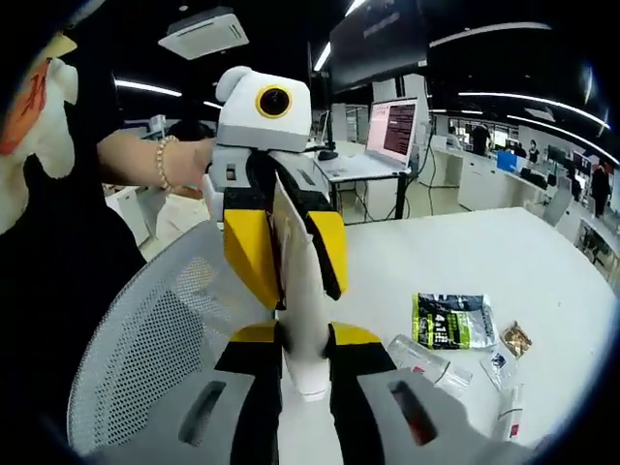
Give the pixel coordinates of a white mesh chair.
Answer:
(161, 340)

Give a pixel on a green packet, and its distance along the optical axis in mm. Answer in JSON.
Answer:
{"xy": [451, 320], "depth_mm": 239}

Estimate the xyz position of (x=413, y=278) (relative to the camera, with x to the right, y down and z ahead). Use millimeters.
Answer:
(202, 86, 346)

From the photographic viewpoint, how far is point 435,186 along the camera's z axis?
10.300 ft

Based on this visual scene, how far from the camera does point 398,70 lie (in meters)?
0.38

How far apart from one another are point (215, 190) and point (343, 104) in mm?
6051

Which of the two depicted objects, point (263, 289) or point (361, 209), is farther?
point (361, 209)

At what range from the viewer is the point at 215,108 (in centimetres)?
426.7

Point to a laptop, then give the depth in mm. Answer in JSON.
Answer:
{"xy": [396, 127], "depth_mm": 575}

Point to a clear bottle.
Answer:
[426, 360]

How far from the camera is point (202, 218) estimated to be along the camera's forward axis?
56.9cm

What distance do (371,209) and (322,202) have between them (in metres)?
2.11

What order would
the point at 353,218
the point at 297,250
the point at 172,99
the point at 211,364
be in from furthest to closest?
the point at 172,99 > the point at 353,218 > the point at 211,364 > the point at 297,250

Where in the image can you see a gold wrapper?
[516, 337]

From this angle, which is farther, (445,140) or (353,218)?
(445,140)

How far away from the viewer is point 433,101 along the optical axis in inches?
146.66

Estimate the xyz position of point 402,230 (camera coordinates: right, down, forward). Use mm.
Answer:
(258, -9, 511)

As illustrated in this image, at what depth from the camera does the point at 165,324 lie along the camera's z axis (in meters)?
0.16

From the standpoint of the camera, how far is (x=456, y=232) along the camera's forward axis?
0.47 metres

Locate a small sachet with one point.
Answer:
(500, 364)

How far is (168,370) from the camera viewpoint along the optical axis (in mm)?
130

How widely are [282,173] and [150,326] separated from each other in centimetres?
19.2

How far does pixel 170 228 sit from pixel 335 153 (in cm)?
68.4
